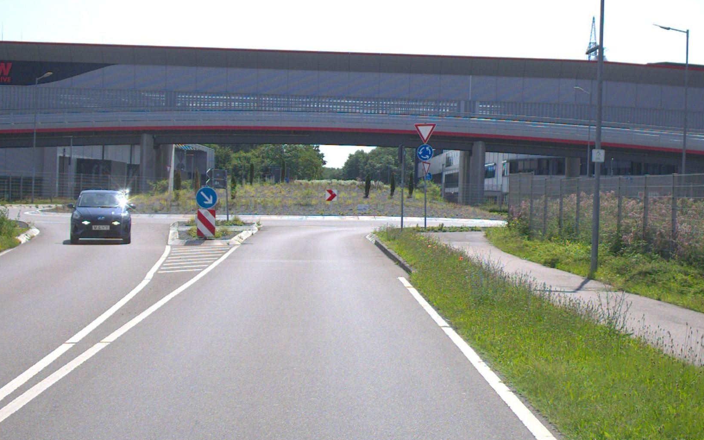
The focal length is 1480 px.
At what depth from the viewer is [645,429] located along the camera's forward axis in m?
8.76

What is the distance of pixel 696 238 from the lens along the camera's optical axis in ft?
87.5

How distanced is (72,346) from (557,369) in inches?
194

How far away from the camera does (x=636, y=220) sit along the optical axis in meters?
32.0

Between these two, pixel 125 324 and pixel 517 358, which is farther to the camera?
pixel 125 324

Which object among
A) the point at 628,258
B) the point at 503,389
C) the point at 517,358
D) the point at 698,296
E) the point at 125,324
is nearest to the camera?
the point at 503,389

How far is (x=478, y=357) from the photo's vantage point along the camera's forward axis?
1346 cm

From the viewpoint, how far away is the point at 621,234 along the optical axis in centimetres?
3333

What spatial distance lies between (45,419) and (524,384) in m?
3.80

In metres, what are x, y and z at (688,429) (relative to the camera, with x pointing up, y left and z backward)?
(-1.21, -1.96, -8.60)

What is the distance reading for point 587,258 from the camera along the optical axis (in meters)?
32.2

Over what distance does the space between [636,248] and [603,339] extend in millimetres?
18433

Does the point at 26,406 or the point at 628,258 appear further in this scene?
the point at 628,258

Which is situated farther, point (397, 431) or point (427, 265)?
point (427, 265)

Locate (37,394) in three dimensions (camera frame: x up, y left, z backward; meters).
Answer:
(-1.26, 2.29, -10.77)

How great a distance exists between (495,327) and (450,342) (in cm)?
90

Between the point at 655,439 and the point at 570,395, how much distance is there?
1966 mm

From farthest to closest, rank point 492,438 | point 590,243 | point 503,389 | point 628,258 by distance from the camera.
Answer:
1. point 590,243
2. point 628,258
3. point 503,389
4. point 492,438

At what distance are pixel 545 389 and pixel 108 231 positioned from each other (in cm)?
3157

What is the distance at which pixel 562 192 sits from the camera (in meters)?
41.9

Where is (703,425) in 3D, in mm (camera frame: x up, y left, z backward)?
(-1184, -2036, -8552)

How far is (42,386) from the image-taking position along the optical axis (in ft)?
36.9

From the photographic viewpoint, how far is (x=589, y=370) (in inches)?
459
